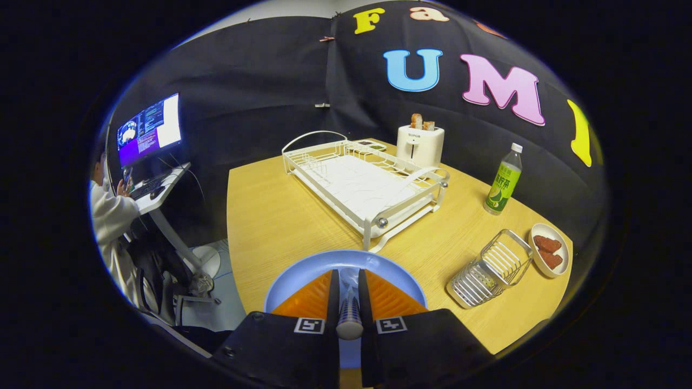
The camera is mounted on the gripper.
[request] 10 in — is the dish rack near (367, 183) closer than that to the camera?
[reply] No
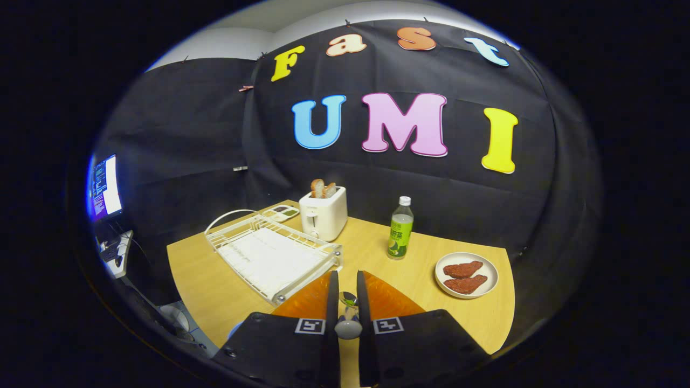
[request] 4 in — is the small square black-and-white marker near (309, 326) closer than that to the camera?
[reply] Yes
